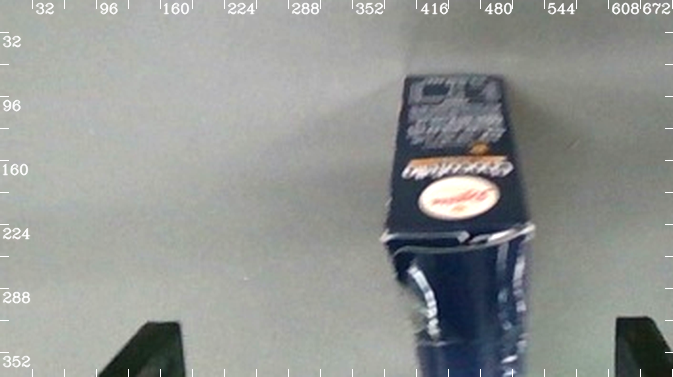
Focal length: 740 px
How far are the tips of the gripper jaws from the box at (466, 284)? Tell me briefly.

roughly 5.0 cm

